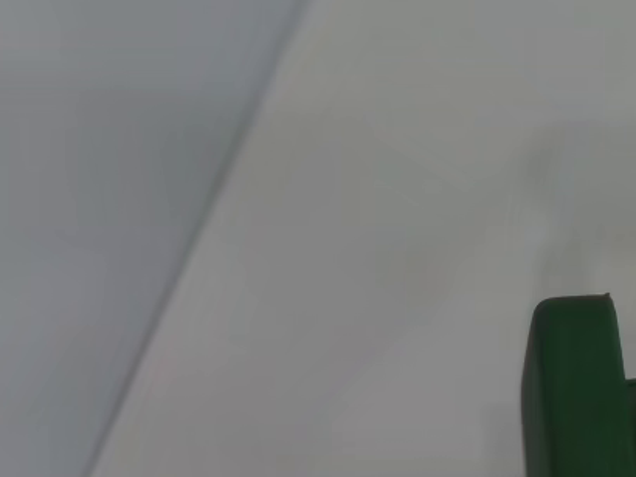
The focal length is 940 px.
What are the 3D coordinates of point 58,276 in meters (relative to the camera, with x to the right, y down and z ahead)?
(-0.113, 0.016, 0.422)

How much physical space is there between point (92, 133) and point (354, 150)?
13.1 cm

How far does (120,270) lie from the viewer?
0.46 meters

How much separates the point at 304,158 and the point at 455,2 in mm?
114

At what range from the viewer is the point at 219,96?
48.8cm

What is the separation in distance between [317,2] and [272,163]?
99 millimetres

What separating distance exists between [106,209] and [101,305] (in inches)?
1.88

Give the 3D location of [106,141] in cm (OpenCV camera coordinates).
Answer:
(-9.3, -4.3, 42.3)

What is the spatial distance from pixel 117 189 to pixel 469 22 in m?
0.20

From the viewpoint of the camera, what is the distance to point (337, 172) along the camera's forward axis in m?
0.47

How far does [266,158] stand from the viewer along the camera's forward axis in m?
0.50

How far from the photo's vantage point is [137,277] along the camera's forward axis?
0.47 m

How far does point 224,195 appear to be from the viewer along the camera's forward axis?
501 millimetres

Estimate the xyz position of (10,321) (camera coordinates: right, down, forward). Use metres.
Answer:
(-0.128, 0.034, 0.404)

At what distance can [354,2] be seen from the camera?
1.713 ft

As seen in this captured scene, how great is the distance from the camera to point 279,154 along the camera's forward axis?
49.6cm

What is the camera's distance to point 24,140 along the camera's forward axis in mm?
382
